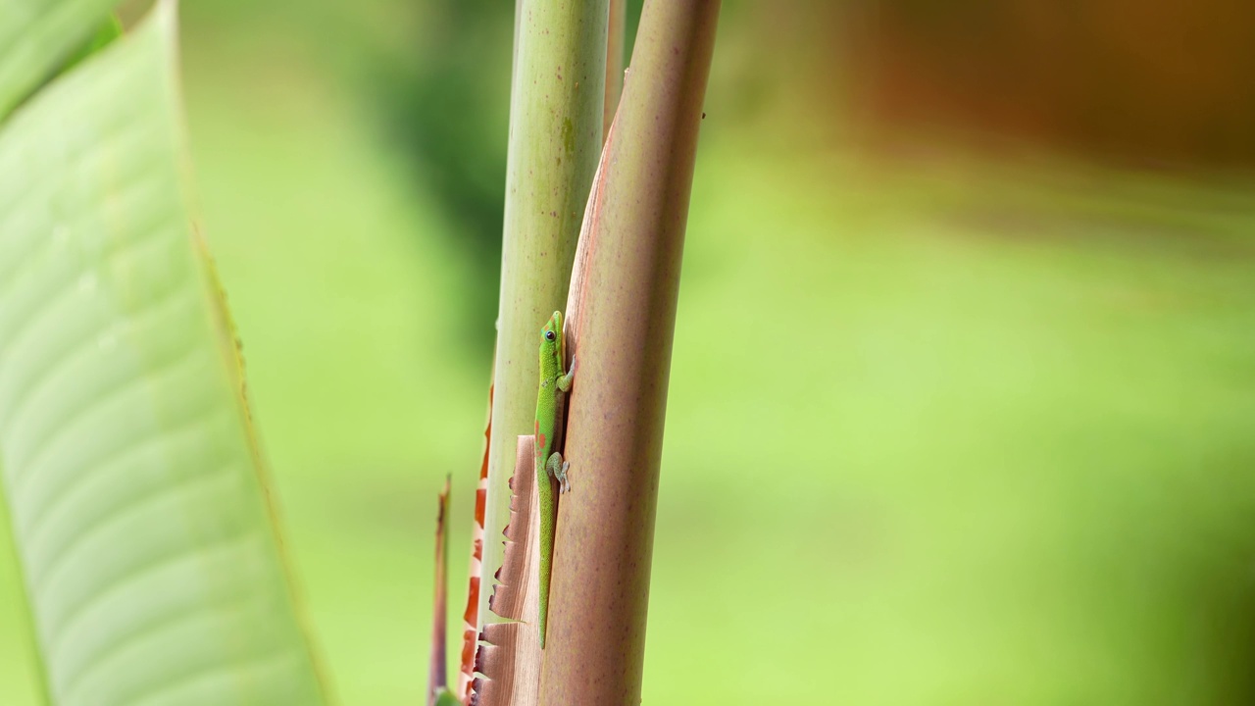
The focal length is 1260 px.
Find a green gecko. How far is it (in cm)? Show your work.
Location: (546, 447)
Opposite edges: (543, 648), (554, 312)
Size in the image = sqrt((554 - 543)**2 + (648 - 312)**2) = 336 px
True size ~ 11.0 cm
Depth = focal length * true size / size in the image = 1260 * 11.0 / 336 = 41.2 cm
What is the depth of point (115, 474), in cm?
27.0
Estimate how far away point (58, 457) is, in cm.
27.7
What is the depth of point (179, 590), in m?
0.265
